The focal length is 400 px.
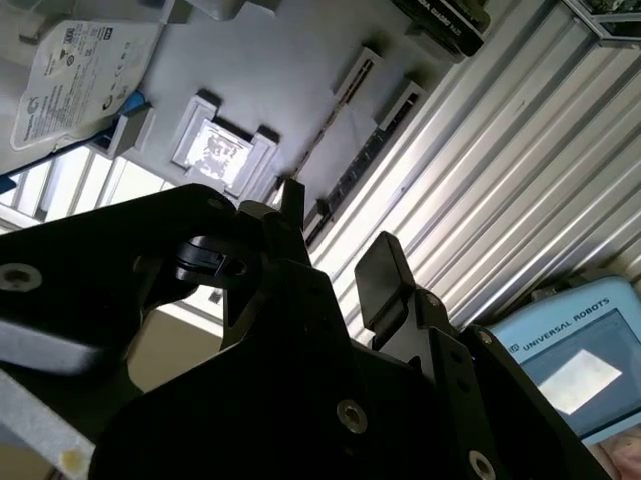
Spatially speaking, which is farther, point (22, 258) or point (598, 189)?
point (598, 189)

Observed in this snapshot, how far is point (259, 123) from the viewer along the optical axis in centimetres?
28.2

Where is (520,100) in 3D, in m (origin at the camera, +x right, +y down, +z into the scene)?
(0.144, -0.099, 0.281)

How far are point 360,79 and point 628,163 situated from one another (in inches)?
8.80

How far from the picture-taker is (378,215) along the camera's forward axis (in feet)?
1.065

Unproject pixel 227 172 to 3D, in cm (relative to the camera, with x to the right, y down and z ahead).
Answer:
(-6.6, -4.8, 28.7)

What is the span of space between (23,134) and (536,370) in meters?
0.425

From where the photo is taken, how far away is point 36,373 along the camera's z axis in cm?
6.1

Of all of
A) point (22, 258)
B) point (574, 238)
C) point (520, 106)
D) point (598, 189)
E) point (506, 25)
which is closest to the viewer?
point (22, 258)

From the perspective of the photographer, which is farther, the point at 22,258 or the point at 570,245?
the point at 570,245

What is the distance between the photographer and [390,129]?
0.263 meters

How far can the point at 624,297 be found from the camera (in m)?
0.327

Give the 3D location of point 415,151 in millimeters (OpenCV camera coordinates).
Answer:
(72, -66, 299)

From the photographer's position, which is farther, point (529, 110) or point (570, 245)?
point (570, 245)

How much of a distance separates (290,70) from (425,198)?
142mm

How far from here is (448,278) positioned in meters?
0.356

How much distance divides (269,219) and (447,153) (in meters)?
0.224

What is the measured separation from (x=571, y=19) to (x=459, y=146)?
0.103 meters

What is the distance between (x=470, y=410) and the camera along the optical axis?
74mm

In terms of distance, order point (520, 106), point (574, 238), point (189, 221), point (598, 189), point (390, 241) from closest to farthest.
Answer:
1. point (189, 221)
2. point (390, 241)
3. point (520, 106)
4. point (598, 189)
5. point (574, 238)

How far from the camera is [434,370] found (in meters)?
0.085

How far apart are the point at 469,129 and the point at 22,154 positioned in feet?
0.896

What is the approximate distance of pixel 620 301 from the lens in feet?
1.079
